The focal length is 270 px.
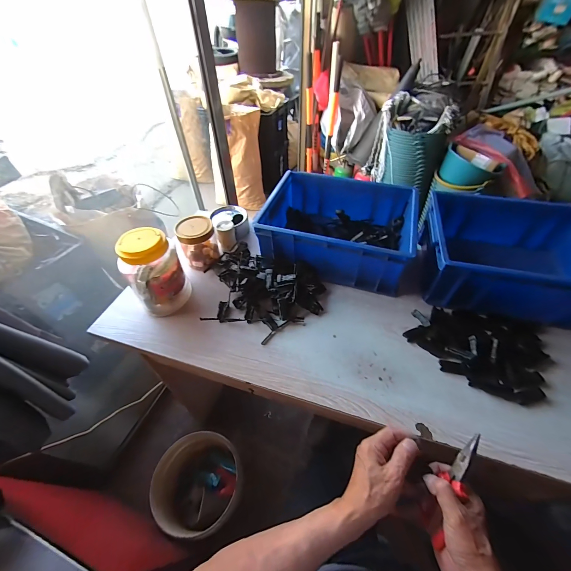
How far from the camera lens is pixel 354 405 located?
0.455 metres

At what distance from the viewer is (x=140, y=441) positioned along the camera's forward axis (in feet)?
3.549

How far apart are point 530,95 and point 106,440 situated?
9.728 ft

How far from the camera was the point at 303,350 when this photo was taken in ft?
1.732

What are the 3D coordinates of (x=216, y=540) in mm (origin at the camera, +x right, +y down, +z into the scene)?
(-178, 657, 696)

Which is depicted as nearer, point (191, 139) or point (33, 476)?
point (33, 476)

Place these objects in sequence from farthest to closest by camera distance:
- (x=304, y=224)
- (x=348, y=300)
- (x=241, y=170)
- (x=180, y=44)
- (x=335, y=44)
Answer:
(x=180, y=44)
(x=241, y=170)
(x=335, y=44)
(x=304, y=224)
(x=348, y=300)

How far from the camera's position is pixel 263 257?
2.100ft

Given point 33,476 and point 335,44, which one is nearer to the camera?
point 33,476

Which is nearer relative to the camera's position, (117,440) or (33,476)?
(33,476)

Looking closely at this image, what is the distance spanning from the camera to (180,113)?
6.659ft

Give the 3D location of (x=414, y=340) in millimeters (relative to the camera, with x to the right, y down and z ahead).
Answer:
(256, 110, 534)

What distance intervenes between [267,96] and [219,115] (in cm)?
120.1

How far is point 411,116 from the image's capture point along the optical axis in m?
1.363

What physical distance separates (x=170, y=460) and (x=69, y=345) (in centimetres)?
60.6

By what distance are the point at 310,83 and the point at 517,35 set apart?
125.8 centimetres

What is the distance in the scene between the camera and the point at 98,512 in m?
0.719

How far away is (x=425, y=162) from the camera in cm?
139.6

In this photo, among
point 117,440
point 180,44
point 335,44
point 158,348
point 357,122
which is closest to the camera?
point 158,348

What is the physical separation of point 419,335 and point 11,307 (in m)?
0.874

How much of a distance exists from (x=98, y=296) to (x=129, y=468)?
68.5 centimetres

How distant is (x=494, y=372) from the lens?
1.550 ft

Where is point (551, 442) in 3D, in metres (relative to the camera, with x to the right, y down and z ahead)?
(0.406, 0.240, 0.411)
